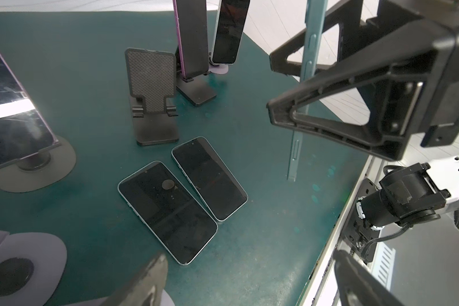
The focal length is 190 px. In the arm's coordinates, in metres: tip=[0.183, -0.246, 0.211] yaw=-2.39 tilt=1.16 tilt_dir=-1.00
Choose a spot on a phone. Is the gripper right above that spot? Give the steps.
Phone: pixel (173, 215)
Where the gripper would land: (188, 294)
Gap right in the image ≈ -0.038 m
Gap up in the image ≈ 0.089 m
Image right, in the arm's axes = (cos(yaw), sin(yaw)) = (cos(-2.39), sin(-2.39)) = (-0.731, -0.683)
Image up, in the arm's axes = (-sin(yaw), cos(yaw)) = (0.683, -0.731)
Move = gap right × image right + gap up × image up = -0.038 × (-0.731, -0.683) + 0.089 × (0.683, -0.731) = (0.089, -0.039) m
Target = tip + move = (0.183, -0.246) + (0.089, -0.039) = (0.272, -0.285) m
Length of the move = √(0.089² + (-0.039)²) = 0.097 m
Lined up (within 0.02 m)? 0.097 ≥ 0.02, so no
